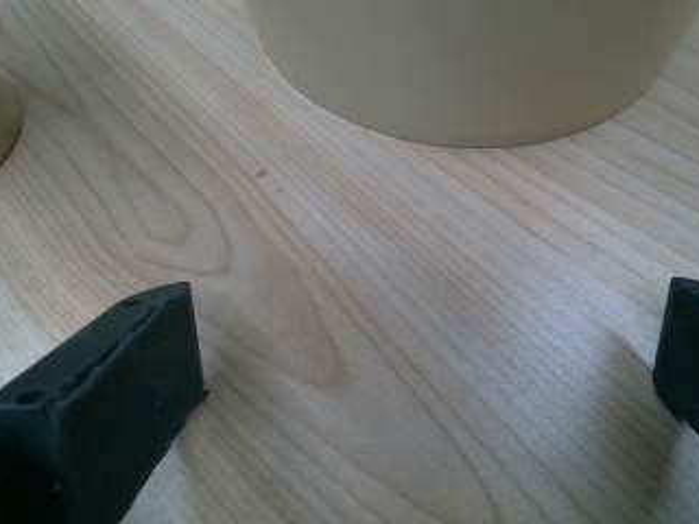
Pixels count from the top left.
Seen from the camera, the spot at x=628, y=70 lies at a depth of 0.110 m.
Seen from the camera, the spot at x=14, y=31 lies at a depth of 0.153 m.
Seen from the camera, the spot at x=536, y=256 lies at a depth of 0.106 m.
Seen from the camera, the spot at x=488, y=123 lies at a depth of 0.114 m.
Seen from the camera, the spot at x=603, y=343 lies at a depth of 0.096 m.
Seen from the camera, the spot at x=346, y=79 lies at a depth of 0.117 m.
